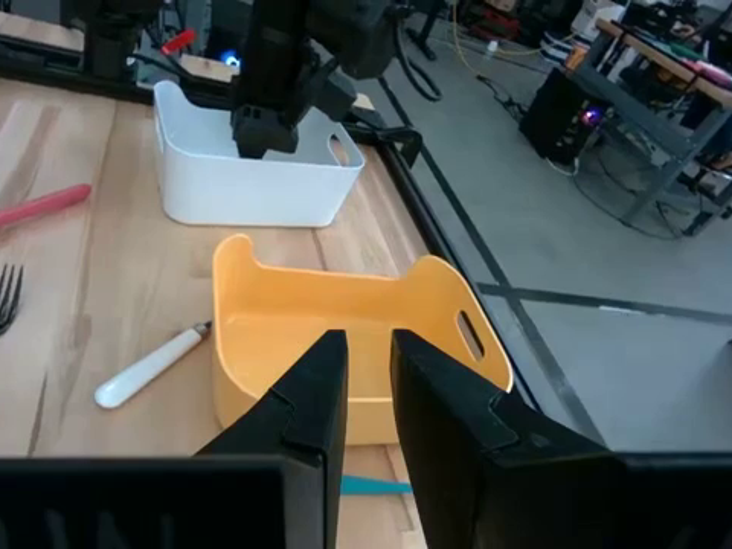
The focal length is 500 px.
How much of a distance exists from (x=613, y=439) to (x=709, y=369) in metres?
0.845

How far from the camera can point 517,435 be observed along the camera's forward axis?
6.5 centimetres

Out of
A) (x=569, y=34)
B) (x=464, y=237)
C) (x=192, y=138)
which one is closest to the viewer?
(x=192, y=138)

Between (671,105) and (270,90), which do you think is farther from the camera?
(671,105)

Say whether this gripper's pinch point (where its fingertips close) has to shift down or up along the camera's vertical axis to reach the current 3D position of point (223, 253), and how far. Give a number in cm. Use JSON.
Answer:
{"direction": "up", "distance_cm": 3.2}

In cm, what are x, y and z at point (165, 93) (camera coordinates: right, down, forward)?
(-20.0, -18.0, 47.9)

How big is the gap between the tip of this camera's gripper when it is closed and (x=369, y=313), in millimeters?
332

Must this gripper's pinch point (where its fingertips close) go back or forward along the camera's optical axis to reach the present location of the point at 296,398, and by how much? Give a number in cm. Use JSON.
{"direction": "back", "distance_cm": 3.7}

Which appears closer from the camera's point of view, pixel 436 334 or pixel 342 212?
pixel 436 334

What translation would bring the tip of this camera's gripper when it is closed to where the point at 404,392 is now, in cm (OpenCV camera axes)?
(0.4, 0.4, -1.5)

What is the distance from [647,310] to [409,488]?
96.57 inches

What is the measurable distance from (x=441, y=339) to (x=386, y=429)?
10.7 cm

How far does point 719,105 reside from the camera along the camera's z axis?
9.188 ft

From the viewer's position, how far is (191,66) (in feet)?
2.331

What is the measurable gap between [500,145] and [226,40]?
2060mm

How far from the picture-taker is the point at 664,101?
10.915ft

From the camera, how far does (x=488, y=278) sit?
215.8cm

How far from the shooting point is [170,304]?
0.384m

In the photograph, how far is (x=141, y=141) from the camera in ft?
1.760

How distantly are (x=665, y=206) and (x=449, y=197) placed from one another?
1782mm

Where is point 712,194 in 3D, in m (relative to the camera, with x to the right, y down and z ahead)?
(2.277, -0.528, 3.406)

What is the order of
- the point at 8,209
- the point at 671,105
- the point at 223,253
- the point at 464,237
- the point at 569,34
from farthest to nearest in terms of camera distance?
the point at 569,34
the point at 671,105
the point at 464,237
the point at 8,209
the point at 223,253

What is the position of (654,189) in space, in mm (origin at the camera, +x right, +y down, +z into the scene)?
(1721, -507, 3074)

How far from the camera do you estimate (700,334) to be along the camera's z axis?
7.936 feet

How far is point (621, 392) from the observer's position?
1.898 m

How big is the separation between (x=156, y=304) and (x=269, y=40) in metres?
0.238

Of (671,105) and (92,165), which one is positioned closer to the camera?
(92,165)
